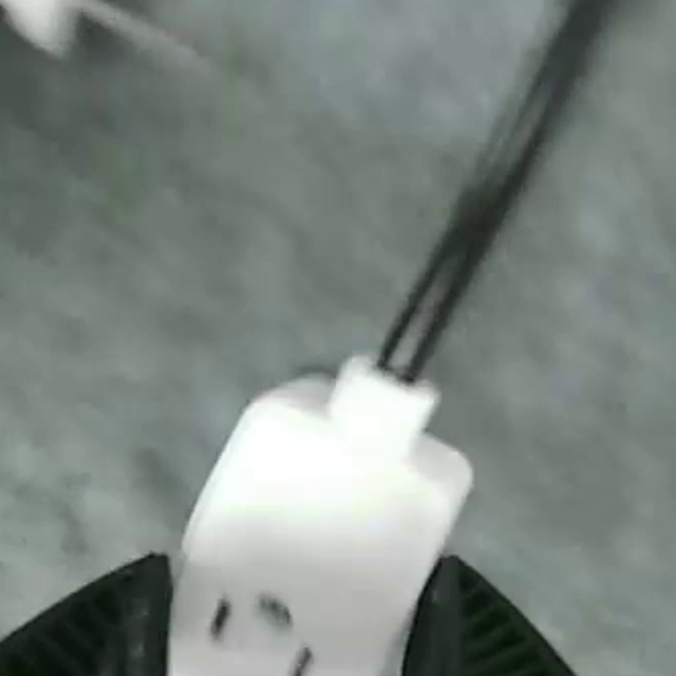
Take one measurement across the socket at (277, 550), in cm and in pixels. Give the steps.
Physical size ~ 3.1 cm
Opposite edges: (194, 509), (409, 617)
Size in the image = sqrt((409 - 194)**2 + (617 - 509)**2) = 241 px
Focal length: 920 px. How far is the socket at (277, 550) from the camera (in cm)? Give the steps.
Distance = focal length * physical size / size in the image = 920 * 3.1 / 241 = 11.8 cm
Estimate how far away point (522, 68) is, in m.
0.10
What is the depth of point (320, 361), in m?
0.12
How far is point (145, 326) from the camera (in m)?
0.12
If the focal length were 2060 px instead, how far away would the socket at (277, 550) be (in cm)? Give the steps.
Distance = focal length * physical size / size in the image = 2060 * 3.1 / 241 = 26.5 cm
